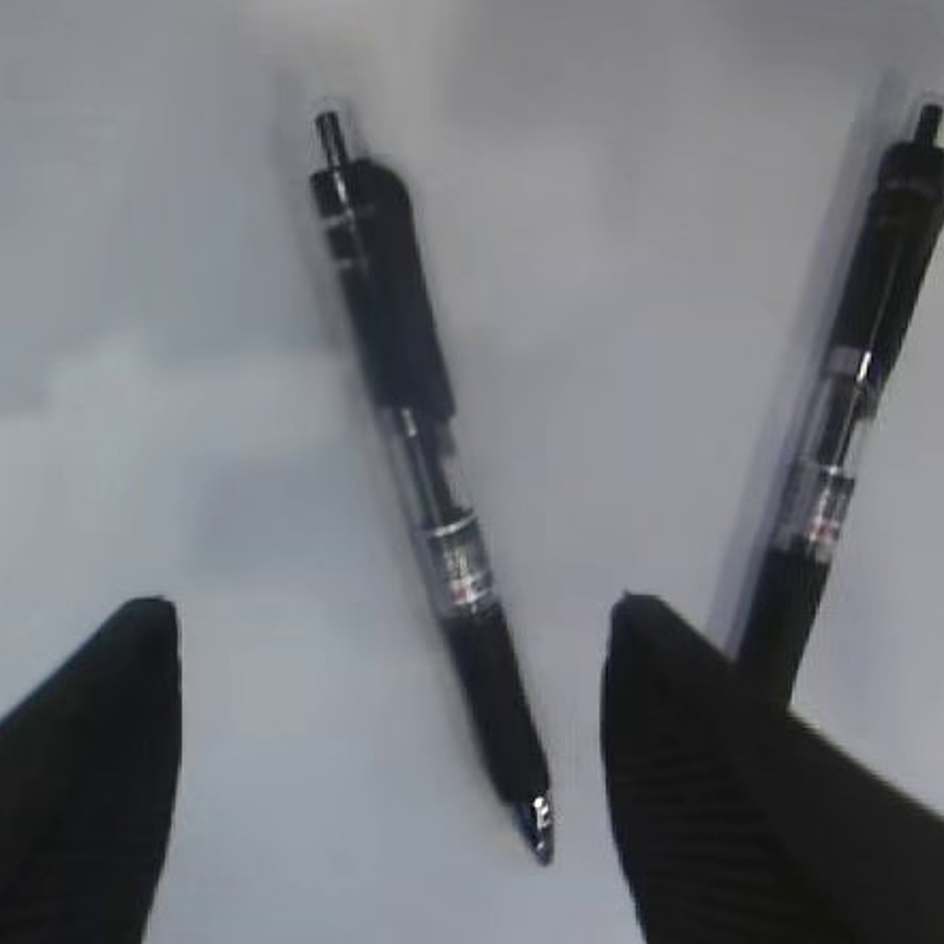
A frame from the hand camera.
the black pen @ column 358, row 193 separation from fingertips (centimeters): 8.8
